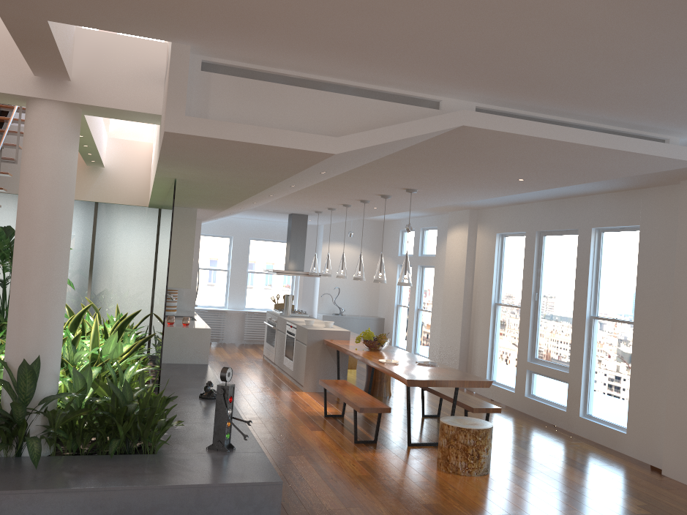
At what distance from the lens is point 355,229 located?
43.9ft

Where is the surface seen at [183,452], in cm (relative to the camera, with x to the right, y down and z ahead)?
(-106, 129, 432)

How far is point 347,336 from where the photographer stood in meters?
8.78

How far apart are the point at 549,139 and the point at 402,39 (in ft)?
4.54

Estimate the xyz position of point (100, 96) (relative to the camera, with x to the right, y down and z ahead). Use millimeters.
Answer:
(-1540, -1019, 4142)

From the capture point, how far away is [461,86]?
139 inches

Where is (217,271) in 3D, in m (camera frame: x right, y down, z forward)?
(-2.54, 0.27, 13.18)

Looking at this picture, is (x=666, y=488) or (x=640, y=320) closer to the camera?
(x=666, y=488)

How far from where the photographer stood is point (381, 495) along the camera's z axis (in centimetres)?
483

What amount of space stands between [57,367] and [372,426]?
12.0 feet

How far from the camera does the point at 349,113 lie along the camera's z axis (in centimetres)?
360

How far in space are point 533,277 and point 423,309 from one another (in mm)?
3445

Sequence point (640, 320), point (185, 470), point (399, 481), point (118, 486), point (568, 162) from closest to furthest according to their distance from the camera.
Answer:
1. point (118, 486)
2. point (185, 470)
3. point (568, 162)
4. point (399, 481)
5. point (640, 320)

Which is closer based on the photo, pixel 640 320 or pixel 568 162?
pixel 568 162

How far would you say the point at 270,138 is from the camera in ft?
11.0

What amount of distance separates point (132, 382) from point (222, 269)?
27.6 ft

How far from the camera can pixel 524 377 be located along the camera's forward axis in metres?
8.30

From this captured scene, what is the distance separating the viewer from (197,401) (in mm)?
5904

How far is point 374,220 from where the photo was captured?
13.4 metres

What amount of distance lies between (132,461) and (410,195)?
13.7ft

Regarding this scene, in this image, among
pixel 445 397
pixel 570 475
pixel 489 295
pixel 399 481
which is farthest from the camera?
pixel 489 295

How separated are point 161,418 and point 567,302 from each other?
5.09m

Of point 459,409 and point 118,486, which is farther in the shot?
point 459,409
